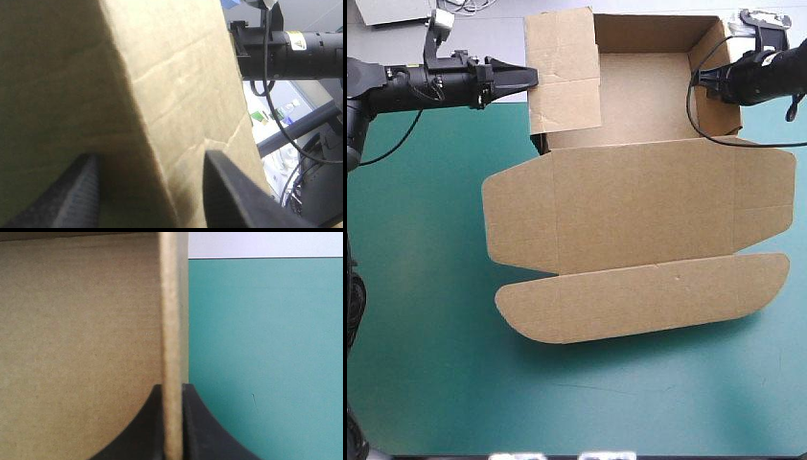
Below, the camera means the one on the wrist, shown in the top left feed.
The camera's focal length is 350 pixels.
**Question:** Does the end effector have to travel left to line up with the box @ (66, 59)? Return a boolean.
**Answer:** true

